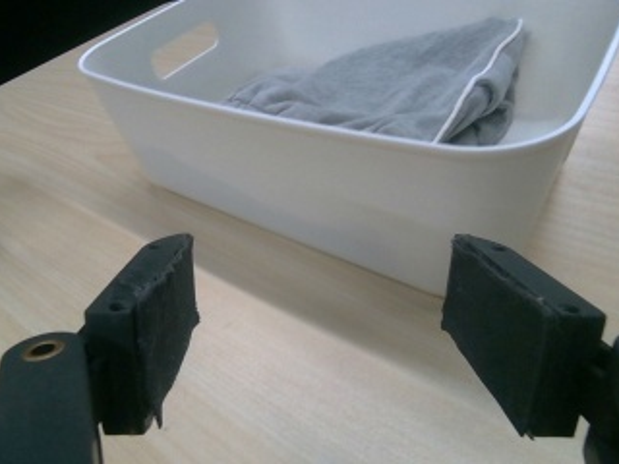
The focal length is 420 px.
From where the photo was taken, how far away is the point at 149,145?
25.3 centimetres

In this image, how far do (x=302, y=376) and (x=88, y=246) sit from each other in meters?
0.17

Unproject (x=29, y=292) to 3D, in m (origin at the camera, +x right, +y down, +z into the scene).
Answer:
(-0.174, 0.038, 0.249)

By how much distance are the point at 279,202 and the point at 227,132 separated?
1.80 inches

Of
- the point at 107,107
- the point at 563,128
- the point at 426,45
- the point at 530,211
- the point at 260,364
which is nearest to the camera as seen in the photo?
the point at 563,128

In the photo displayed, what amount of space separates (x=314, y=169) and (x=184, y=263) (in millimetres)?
101

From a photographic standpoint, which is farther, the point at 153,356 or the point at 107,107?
the point at 107,107

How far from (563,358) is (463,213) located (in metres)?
0.10

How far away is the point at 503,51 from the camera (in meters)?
0.25

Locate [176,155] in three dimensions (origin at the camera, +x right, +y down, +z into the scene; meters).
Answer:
(-0.078, -0.045, 0.243)

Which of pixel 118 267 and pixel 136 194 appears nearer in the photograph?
pixel 118 267

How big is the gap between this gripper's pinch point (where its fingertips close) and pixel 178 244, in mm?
37

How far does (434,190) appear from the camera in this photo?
0.16 m

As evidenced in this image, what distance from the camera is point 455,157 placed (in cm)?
14.1

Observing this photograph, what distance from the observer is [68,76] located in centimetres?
49.1

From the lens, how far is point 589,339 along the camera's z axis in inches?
2.67

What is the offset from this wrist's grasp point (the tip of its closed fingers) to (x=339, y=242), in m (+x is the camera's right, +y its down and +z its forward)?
(0.014, -0.001, 0.104)

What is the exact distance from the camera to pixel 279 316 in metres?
0.21

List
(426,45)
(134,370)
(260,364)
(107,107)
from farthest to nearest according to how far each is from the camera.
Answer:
(426,45)
(107,107)
(260,364)
(134,370)

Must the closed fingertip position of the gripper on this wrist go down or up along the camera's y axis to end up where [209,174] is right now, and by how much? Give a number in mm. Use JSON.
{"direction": "up", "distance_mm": 39}

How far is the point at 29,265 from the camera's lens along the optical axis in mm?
266

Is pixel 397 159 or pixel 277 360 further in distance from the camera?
pixel 277 360

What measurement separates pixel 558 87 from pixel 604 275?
0.14 m

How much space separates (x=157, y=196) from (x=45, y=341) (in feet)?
0.82

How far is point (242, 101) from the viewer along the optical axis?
0.28m

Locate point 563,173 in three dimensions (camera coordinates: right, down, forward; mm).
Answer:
(154, -36, 265)

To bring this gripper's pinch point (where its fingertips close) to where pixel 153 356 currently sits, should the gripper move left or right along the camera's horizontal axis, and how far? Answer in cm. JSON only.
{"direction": "left", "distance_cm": 2.9}
